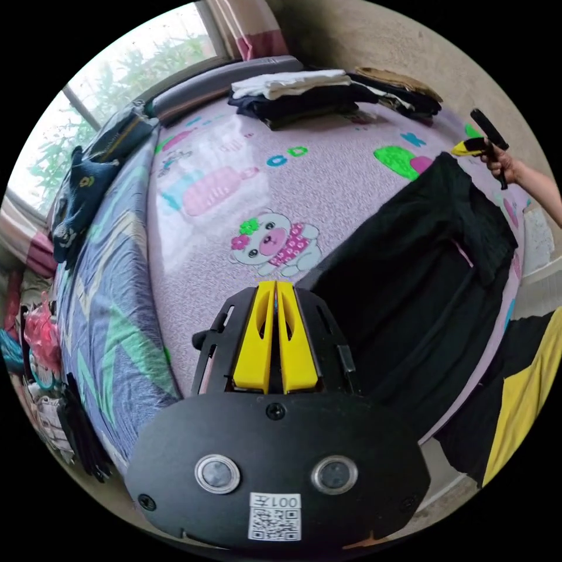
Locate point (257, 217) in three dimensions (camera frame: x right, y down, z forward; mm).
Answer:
(-45, -118, 270)

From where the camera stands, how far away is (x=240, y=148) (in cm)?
33.4

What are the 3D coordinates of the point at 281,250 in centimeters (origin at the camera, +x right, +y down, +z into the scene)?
(-0.3, -5.4, 24.9)

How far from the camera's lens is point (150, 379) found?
17.6 cm

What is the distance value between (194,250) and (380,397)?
0.375 m

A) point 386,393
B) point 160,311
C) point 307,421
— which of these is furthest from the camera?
point 160,311

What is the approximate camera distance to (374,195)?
24.9cm

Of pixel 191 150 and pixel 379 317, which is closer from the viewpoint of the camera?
pixel 379 317

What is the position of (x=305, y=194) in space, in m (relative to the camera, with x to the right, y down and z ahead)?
(0.040, -0.164, 0.268)

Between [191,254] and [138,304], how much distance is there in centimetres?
13.2

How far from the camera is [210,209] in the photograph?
29.2 centimetres

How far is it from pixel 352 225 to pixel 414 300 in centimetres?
14.8

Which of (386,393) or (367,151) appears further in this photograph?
(367,151)

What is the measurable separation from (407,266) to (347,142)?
335 mm

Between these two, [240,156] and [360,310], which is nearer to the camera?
[360,310]

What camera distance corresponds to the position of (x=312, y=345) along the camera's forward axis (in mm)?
77

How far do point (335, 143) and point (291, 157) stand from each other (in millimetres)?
126

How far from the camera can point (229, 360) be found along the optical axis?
0.067 metres

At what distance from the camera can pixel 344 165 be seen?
27.6 cm

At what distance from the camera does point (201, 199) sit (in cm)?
30.5

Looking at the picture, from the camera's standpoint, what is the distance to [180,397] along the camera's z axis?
204 mm

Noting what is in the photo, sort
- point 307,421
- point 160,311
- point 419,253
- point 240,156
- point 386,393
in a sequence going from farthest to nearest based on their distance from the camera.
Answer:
point 240,156
point 160,311
point 419,253
point 386,393
point 307,421

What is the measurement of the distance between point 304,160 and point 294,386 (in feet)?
1.268
